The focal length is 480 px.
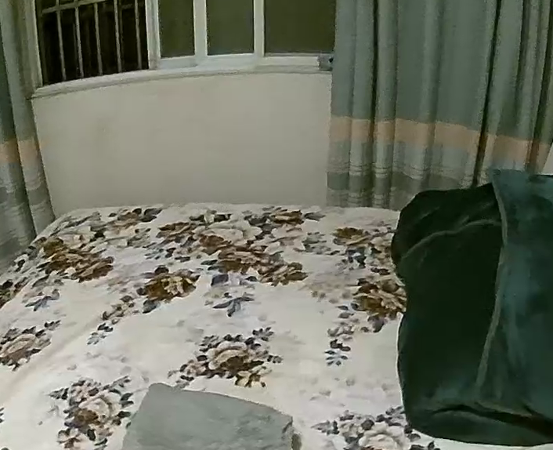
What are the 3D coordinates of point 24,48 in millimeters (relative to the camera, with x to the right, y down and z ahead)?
(-1078, -845, 1818)

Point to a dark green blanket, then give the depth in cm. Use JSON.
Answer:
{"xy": [536, 311], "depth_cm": 79.3}

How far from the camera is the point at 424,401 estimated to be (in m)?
0.802

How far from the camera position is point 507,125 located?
1.673 m

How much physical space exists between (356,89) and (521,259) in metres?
0.992

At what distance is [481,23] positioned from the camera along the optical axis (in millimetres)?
1539

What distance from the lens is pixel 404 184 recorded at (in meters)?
1.824

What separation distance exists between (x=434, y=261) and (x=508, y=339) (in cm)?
27.2

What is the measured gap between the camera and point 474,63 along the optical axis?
1603 mm

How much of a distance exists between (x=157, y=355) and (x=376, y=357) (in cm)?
48.2

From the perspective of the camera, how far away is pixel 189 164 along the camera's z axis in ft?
6.412

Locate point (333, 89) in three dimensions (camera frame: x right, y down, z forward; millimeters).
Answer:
(202, -510, 1729)

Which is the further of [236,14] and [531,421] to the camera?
[236,14]

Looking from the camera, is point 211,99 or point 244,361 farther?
point 211,99

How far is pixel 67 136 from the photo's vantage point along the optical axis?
195.3 centimetres

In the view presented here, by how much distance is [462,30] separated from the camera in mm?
1579

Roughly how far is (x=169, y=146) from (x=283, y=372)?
124.9 centimetres

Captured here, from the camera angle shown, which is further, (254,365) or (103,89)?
(103,89)
